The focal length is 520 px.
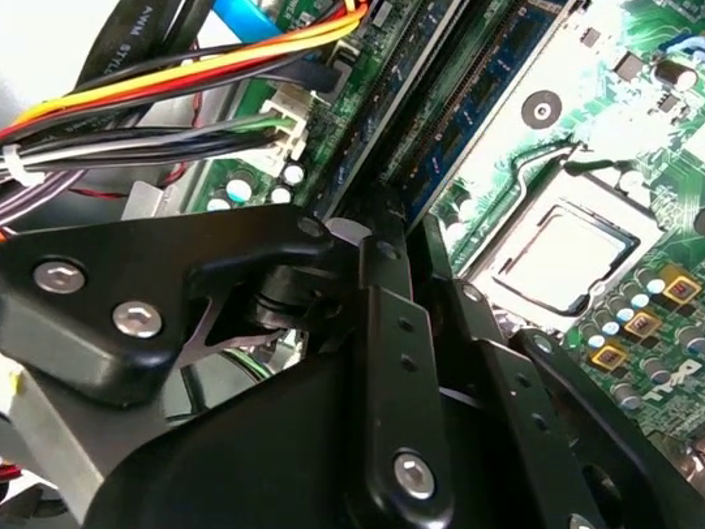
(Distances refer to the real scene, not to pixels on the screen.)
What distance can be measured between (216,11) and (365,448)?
89mm

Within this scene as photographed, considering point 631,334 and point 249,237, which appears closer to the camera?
point 249,237

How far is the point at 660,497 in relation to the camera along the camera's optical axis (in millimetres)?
88

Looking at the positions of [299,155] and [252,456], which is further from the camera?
[299,155]

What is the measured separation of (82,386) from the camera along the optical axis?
0.230 feet

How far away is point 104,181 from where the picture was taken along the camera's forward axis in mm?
184

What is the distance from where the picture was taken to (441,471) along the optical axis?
0.068 metres

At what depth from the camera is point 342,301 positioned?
0.368ft

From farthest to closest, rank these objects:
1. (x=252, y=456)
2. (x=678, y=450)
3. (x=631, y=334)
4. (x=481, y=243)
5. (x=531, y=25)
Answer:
1. (x=678, y=450)
2. (x=631, y=334)
3. (x=481, y=243)
4. (x=531, y=25)
5. (x=252, y=456)

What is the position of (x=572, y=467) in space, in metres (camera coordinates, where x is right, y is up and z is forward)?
(0.034, -0.032, 0.080)

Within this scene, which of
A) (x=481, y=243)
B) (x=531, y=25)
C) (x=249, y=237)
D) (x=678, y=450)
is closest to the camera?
(x=249, y=237)

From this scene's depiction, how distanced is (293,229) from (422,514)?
0.221 ft

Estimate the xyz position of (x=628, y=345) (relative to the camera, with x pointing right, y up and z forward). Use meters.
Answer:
(0.109, -0.032, 0.202)

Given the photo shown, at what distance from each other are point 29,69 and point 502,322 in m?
0.183

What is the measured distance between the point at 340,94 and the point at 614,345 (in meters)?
0.138

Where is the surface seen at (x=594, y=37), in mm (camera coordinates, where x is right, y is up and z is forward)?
(67, 63, 141)

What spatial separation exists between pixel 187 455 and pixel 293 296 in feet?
0.169

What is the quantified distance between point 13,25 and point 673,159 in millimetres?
212

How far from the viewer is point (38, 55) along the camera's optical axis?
16.4 centimetres

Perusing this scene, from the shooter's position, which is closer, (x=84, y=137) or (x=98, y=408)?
(x=98, y=408)

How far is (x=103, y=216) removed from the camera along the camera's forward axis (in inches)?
7.47

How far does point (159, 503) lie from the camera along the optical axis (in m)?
0.056

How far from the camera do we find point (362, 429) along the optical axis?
2.74 inches
